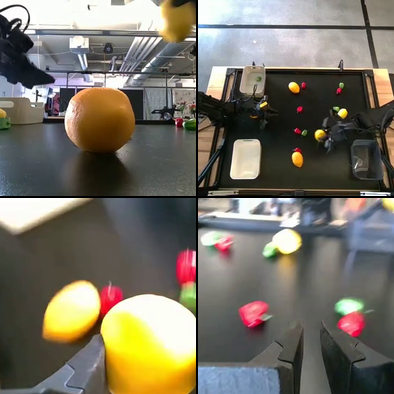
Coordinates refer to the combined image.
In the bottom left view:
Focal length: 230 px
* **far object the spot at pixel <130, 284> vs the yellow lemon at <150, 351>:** The spot at pixel <130, 284>
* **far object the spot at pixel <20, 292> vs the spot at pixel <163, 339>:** The spot at pixel <20, 292>
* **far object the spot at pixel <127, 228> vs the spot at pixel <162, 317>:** The spot at pixel <127, 228>
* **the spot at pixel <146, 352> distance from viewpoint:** 3 inches
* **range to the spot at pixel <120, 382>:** 3 inches
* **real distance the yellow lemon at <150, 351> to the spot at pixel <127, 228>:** 12 inches
